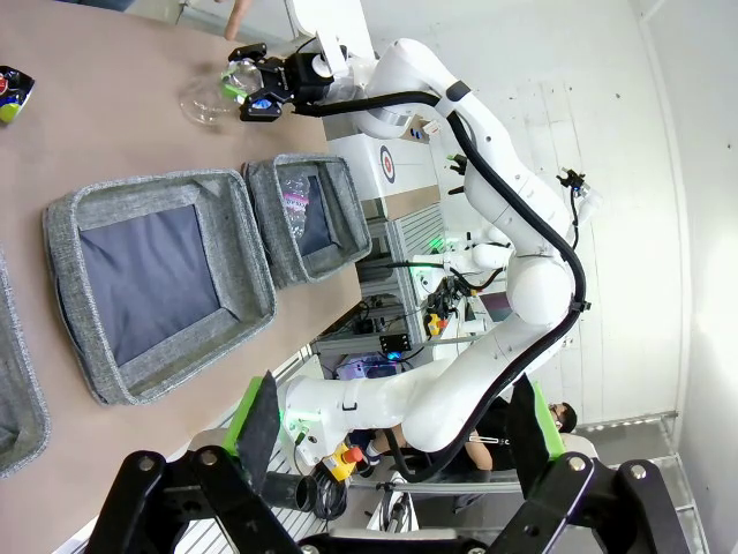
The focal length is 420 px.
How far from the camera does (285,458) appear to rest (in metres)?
0.874

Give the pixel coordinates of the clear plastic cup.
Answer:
(209, 103)

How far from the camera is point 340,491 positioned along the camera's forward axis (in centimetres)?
102.0

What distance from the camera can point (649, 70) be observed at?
6.613 feet

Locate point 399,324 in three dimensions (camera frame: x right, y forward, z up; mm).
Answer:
(128, 2064, -208)

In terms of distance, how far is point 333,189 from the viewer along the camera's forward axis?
0.886 meters

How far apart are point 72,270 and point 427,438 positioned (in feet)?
2.063

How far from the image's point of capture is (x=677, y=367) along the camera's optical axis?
2.485 meters

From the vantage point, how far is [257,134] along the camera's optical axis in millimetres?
717

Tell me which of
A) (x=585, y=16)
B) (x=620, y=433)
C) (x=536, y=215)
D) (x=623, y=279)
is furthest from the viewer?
(x=620, y=433)

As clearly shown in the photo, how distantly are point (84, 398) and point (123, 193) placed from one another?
236 mm

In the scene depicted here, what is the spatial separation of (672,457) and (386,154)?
116.63 inches

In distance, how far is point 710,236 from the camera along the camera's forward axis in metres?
1.926

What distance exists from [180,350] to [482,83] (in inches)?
98.07

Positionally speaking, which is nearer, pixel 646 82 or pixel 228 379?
pixel 228 379

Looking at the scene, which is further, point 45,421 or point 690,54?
point 690,54

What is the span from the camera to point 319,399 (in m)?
0.890

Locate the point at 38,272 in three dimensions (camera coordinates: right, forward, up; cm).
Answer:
(-34.1, 33.0, 1.0)
